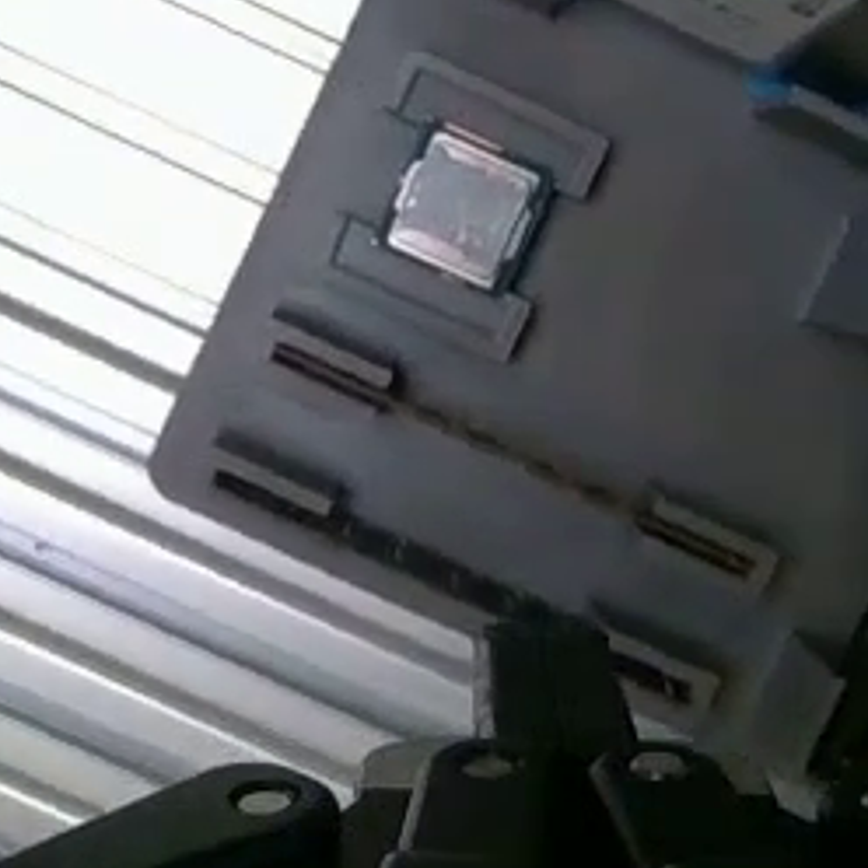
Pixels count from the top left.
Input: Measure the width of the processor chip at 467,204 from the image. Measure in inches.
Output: 1.4 in
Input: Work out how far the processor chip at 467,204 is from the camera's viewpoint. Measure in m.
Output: 0.358 m
